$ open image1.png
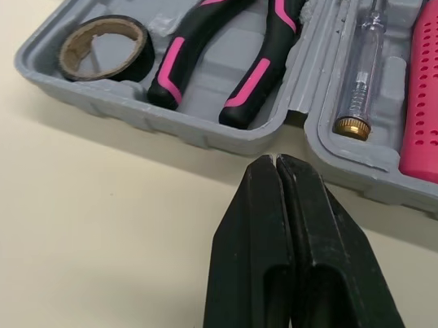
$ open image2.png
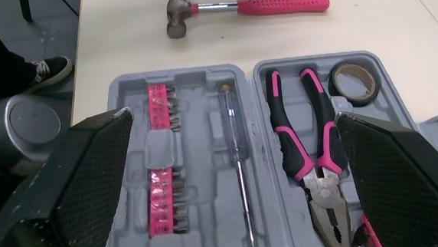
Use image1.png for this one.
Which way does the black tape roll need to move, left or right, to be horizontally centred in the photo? Right.
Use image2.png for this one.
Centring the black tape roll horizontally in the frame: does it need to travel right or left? Left.
